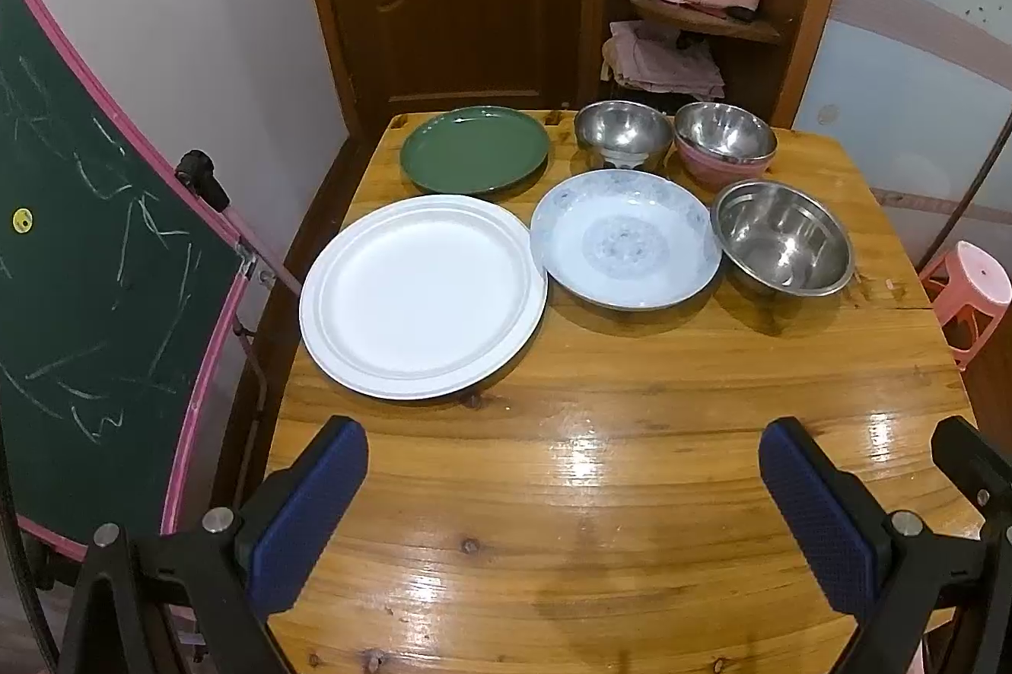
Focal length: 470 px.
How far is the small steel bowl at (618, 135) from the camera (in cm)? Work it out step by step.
Physical size ≈ 10.8 cm
Opposite edges: (575, 133), (673, 136)
Apparent size = √((673 - 575)² + (136 - 133)²) = 98 px
Depth = focal length × physical size / apparent size = 470 × 10.8 / 98 = 51.8 cm
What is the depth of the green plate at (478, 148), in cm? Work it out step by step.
Physical size ≈ 17.5 cm
Opposite edges: (401, 165), (547, 135)
Apparent size = √((547 - 401)² + (165 - 135)²) = 149 px
Depth = focal length × physical size / apparent size = 470 × 17.5 / 149 = 55.2 cm
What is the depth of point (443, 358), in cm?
37.2
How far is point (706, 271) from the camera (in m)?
0.409
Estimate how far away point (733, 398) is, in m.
0.356
